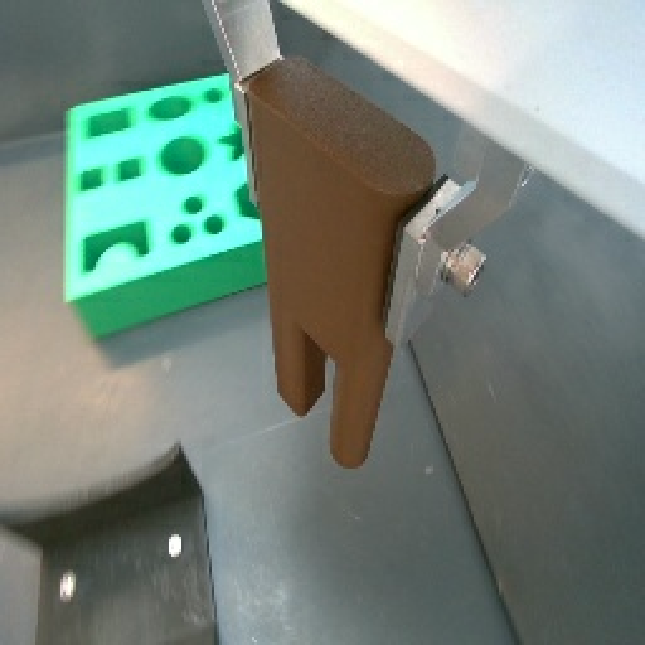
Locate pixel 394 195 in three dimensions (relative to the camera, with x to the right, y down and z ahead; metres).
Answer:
(0.021, -0.025, 0.102)

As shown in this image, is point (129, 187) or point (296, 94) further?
point (129, 187)

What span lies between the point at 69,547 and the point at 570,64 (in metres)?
0.359

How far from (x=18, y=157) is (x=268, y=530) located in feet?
1.571

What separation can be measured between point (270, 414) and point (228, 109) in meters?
0.283

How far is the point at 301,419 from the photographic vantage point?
35.1cm

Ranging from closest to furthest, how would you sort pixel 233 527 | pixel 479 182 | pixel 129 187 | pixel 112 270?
pixel 479 182
pixel 233 527
pixel 112 270
pixel 129 187

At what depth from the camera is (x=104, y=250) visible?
15.34 inches

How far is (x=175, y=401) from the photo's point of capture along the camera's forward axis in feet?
1.166

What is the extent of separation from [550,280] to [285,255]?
0.240 metres

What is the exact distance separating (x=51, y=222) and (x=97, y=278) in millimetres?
154

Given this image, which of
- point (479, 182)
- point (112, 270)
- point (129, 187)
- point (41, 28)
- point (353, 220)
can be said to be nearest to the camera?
point (479, 182)

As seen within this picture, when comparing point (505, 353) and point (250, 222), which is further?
point (250, 222)

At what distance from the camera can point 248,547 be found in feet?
0.996

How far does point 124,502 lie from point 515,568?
284 millimetres

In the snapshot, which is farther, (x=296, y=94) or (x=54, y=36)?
(x=54, y=36)

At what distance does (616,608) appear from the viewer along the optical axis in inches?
9.47

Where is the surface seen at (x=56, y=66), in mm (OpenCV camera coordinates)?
(-318, -236, 479)

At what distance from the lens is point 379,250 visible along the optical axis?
0.116 meters

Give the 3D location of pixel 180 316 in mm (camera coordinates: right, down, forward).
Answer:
(-136, -5, 396)

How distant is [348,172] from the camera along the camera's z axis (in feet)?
0.351

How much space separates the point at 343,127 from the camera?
11.4 centimetres

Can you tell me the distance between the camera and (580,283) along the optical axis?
0.283 meters
